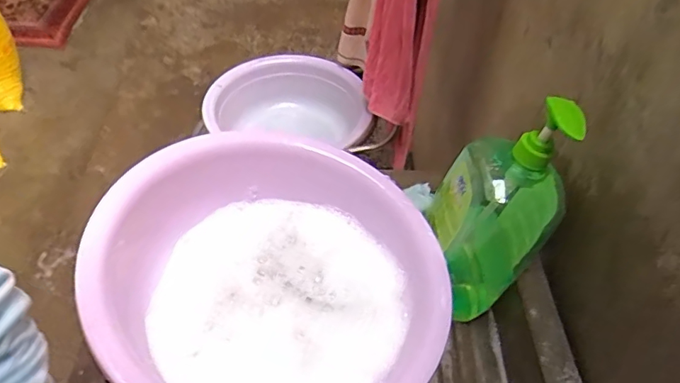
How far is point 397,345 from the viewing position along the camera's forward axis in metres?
0.518

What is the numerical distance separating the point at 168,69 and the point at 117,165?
0.679 metres

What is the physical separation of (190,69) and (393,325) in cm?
206.2

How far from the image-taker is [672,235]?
39.8cm

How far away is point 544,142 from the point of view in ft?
1.605

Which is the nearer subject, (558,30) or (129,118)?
(558,30)

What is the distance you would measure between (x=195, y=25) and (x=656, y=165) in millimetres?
2500

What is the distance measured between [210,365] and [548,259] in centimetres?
40.6

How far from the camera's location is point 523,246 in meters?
0.572

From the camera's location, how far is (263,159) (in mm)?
621

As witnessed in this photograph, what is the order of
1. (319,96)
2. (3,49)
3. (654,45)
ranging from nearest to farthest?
(654,45)
(319,96)
(3,49)

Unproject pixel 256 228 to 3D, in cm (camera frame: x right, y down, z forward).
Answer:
(-10.1, 4.5, 62.9)

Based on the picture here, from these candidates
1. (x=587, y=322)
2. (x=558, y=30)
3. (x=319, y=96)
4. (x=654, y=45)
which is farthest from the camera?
(x=319, y=96)

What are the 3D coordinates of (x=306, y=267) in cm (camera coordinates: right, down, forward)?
(-3.8, 8.7, 59.2)

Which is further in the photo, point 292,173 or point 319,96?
point 319,96

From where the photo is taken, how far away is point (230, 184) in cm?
62.7

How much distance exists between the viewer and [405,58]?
0.844 metres

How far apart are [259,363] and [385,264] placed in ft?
0.583

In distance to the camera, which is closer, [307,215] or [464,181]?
[464,181]

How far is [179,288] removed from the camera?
560 mm

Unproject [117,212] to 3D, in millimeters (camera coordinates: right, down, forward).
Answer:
(-214, 20, 499)

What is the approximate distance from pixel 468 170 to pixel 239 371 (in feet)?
1.008

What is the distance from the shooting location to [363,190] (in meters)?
0.612
